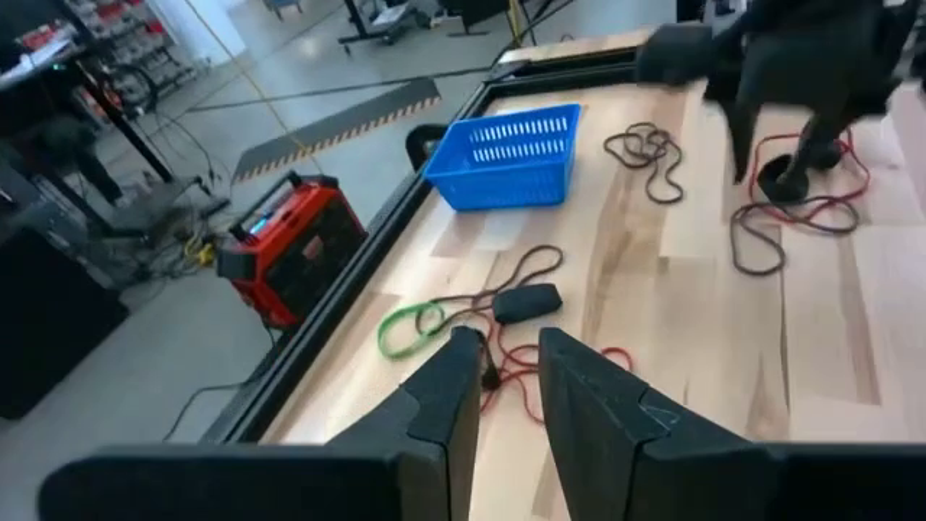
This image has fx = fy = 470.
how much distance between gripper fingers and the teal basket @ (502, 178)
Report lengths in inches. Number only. 14.5
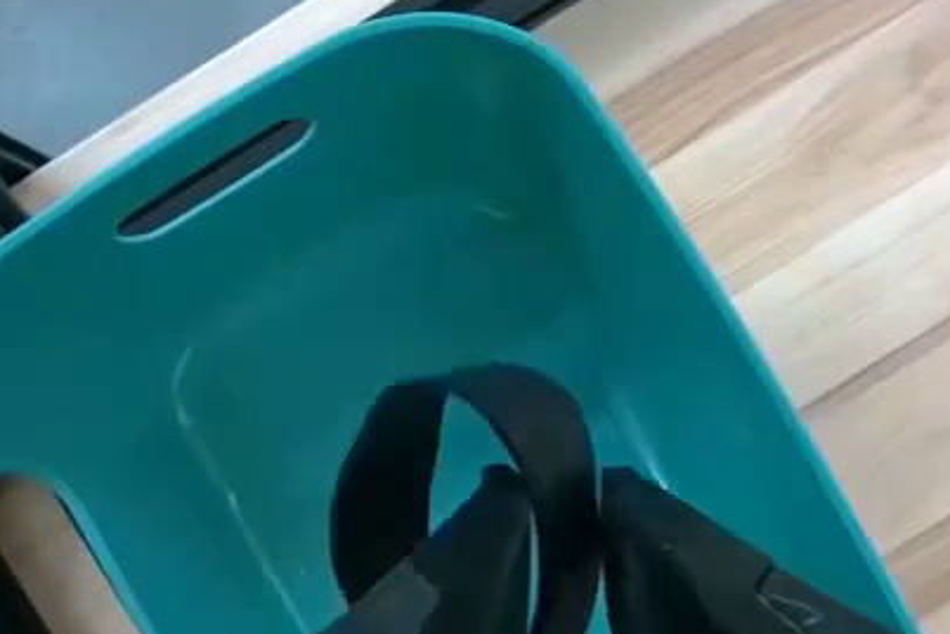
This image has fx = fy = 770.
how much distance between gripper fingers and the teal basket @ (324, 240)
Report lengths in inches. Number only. 5.1
